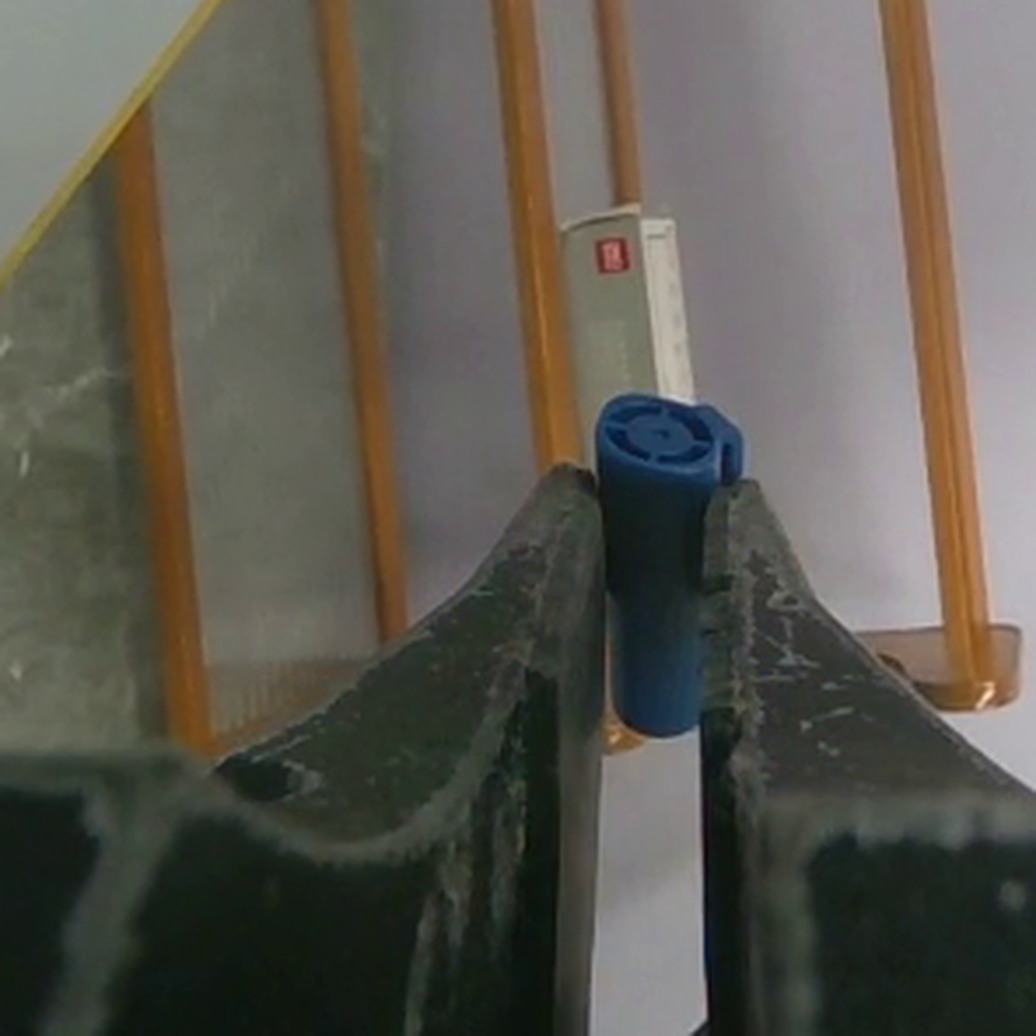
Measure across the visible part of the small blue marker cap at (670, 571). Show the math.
True size: about 3.2 cm
Opposite edges: (670, 400), (670, 736)
Apparent size = 736 - 400 = 336 px
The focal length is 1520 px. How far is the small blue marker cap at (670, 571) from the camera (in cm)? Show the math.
Distance from the camera = focal length * true size / apparent size = 1520 * 3.2 / 336 = 14.5 cm
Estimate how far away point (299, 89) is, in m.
0.701
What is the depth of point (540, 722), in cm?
8.8
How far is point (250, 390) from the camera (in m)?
0.638
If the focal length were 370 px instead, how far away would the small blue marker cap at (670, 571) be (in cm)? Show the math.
Distance from the camera = focal length * true size / apparent size = 370 * 3.2 / 336 = 3.5 cm
